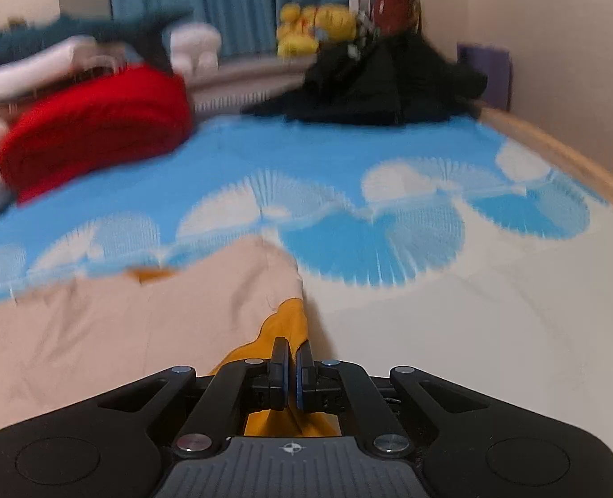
Find the distance between the surface at (528,318) and the camera. Answer in cm. Digits only. -> 28
I want to know how far the surface at (86,229) is from the camera. Answer in cm. Digits only. -> 52
If you measured straight from the surface at (86,229) to the surface at (528,318) with a ruler, what would you get, in cm? Digits only. -> 69
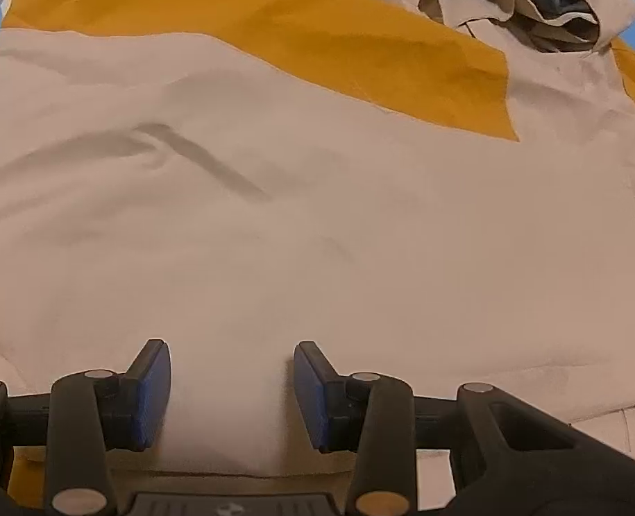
Find the distance between the surface at (251,37) and the camera. Answer in cm. Digits only. -> 21
I want to know how far the surface at (529,313) is from the camera. Answer in cm. Digits only. -> 21
If you measured straight from the surface at (617,252) to the surface at (529,313) with a ruler, what would you get, in cm? Digits only. -> 9
